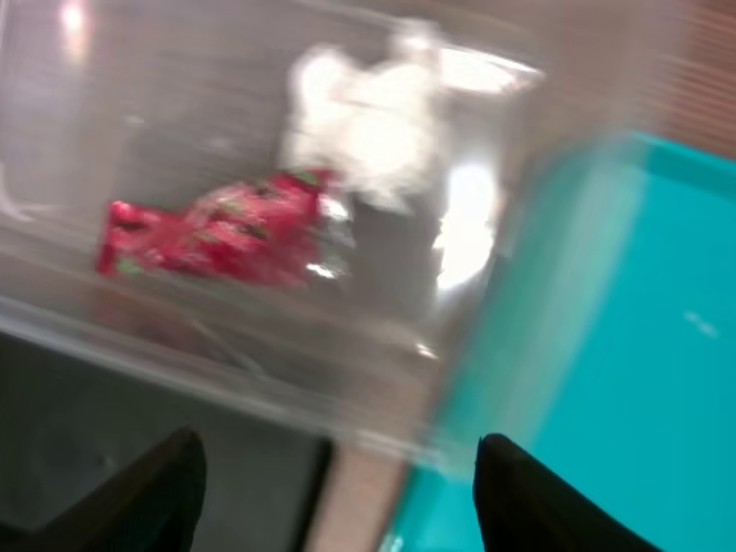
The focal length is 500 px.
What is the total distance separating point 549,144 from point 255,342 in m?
0.189

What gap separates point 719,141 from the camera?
0.847 feet

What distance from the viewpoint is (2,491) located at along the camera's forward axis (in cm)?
30.4

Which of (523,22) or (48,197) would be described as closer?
(523,22)

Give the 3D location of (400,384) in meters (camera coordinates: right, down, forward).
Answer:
(0.018, 0.061, 0.281)

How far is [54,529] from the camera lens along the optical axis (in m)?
0.056

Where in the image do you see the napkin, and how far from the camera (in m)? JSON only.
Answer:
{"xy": [364, 131], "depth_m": 0.237}

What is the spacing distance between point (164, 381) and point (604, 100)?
284mm

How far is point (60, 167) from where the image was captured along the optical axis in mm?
273

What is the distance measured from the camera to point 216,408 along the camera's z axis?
0.943ft

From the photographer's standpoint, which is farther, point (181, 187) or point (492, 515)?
point (181, 187)

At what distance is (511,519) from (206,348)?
0.766 ft

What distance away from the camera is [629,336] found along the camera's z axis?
10.66 inches

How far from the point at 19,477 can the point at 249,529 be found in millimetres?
152

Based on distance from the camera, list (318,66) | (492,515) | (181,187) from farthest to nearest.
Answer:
1. (181,187)
2. (318,66)
3. (492,515)

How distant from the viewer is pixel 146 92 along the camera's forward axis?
0.871ft

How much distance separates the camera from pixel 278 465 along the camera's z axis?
0.290m

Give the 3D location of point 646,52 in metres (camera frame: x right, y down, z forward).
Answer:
(0.139, -0.111, 0.254)
